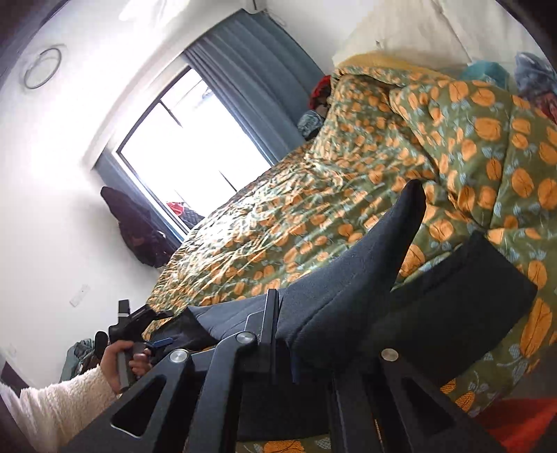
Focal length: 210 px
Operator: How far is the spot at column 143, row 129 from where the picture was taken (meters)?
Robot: It's about 2.346m away.
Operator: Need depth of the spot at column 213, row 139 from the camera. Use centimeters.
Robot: I'd estimate 248.2cm.
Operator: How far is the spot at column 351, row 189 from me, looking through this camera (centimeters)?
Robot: Looks like 56.0cm.
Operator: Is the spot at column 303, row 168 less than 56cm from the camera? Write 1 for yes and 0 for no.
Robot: 0
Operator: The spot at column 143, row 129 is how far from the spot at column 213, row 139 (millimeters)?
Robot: 1174mm
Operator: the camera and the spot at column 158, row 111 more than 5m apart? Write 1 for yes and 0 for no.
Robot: 0
